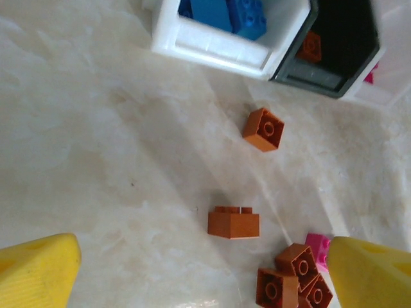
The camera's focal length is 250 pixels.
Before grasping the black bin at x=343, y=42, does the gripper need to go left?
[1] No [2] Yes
1
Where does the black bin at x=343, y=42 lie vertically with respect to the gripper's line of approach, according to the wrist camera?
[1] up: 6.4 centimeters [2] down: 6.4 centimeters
1
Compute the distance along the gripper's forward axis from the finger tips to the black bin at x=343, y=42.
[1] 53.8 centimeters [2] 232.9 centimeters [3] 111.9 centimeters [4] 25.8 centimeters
4
